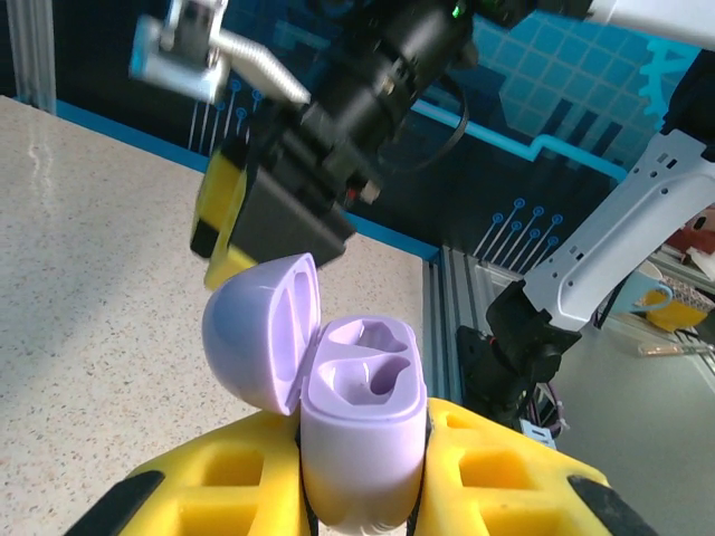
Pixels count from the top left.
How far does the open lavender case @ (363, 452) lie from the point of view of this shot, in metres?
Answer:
0.061 metres
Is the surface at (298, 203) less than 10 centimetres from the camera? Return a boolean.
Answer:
false
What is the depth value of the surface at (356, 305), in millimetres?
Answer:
579 millimetres
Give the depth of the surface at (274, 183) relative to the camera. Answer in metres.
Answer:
0.191 metres
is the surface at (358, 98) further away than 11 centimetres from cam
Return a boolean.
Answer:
true
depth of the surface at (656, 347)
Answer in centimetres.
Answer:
76.7 centimetres
